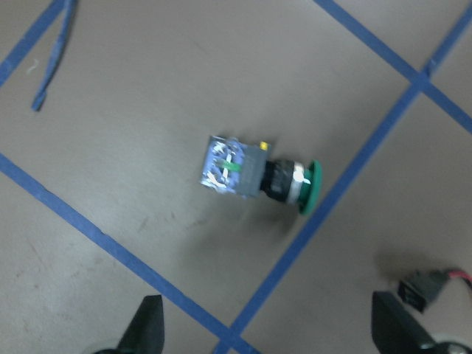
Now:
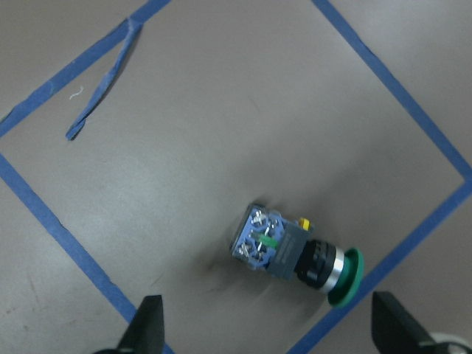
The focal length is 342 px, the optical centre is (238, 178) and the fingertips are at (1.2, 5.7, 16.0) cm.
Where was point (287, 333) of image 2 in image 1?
[270, 250]
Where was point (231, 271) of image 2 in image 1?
[210, 203]
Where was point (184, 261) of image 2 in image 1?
[165, 202]
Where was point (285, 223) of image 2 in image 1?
[243, 147]
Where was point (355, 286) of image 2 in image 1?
[315, 191]
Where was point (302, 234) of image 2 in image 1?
[259, 154]
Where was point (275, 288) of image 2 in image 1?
[252, 212]
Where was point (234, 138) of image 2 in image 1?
[186, 82]
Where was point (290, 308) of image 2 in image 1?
[270, 226]
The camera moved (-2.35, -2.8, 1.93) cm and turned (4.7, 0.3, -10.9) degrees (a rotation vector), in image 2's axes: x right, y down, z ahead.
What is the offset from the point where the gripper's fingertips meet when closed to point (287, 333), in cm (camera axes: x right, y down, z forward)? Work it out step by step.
Same point in image 1: (270, 250)
Lens distortion: small
Corrected for the turn = (270, 250) rotated by (-4.7, -0.3, 10.9) degrees = (252, 284)
Shift in y = 284 - 333 = -49 px
Pixels from centre = 284 - 178 = 106 px
Depth = (focal length * move down - pixels from centre * move ahead) / shift = (342 * (-2.8) - 106 * 1.93) / (-49) = (-957.6 - 204.58) / (-49) = -1162.18 / (-49) = 23.7 cm
Right of the camera = (x - centre x) * depth / focal length = (287 - 238) * 23.7 / 342 = 3.4 cm
Down from the camera = (y - centre y) * depth / focal length = (333 - 178) * 23.7 / 342 = 10.7 cm
Offset = (right, down, depth) - fingertips = (3.4, 10.7, 23.7) - (1.2, 5.7, 16.0) = (2.2, 5.0, 7.7) cm
If I closed now, would that point be between the fingertips? no
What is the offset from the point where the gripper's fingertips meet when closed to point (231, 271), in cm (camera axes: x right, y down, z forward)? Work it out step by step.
Same point in image 1: (210, 203)
Lens distortion: small
Corrected for the turn = (210, 203) rotated by (-4.7, -0.3, 10.9) degrees = (201, 225)
Shift in y = 225 - 271 = -46 px
Pixels from centre = 225 - 178 = 47 px
Depth = (focal length * move down - pixels from centre * move ahead) / shift = (342 * (-2.8) - 47 * 1.93) / (-46) = (-957.6 - 90.71) / (-46) = -1048.31 / (-46) = 22.8 cm
Right of the camera = (x - centre x) * depth / focal length = (231 - 238) * 22.8 / 342 = -0.5 cm
Down from the camera = (y - centre y) * depth / focal length = (271 - 178) * 22.8 / 342 = 6.2 cm
Offset = (right, down, depth) - fingertips = (-0.5, 6.2, 22.8) - (1.2, 5.7, 16.0) = (-1.7, 0.5, 6.8) cm
If I closed now, would that point be between the fingertips? no
